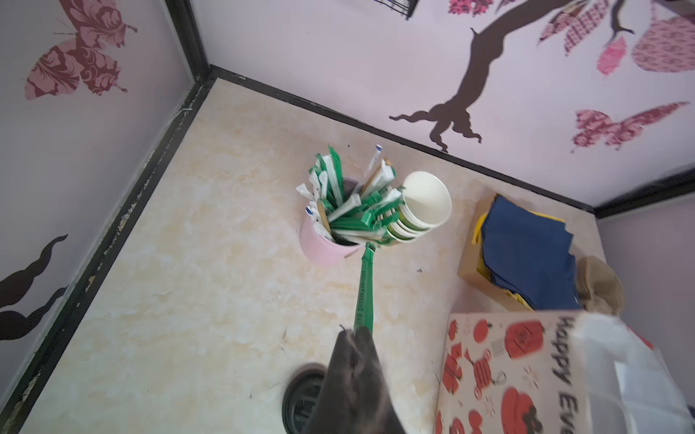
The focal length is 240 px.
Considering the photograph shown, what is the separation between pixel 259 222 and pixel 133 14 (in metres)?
0.366

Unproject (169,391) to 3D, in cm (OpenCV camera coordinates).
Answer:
(-26.3, 25.0, 35.1)

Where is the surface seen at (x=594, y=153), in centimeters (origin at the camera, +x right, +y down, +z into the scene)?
(62.7, -12.7, 62.5)

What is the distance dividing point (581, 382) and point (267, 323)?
41.0 cm

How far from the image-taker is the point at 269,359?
39.6 cm

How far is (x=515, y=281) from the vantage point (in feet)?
1.649

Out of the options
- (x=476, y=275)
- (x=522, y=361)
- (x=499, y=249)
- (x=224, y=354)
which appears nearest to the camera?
(x=522, y=361)

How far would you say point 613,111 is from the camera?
0.523 m

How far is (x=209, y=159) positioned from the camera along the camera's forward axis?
48.2 cm

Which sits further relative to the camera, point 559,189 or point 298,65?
point 559,189

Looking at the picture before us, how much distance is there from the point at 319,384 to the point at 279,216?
276mm

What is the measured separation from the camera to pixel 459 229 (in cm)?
58.5

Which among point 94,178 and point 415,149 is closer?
point 94,178

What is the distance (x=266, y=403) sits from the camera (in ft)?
1.231

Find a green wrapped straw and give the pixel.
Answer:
[364, 286]

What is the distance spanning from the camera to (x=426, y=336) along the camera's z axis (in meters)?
0.476

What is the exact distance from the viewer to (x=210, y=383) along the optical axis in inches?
14.42

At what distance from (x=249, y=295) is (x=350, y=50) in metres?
0.482
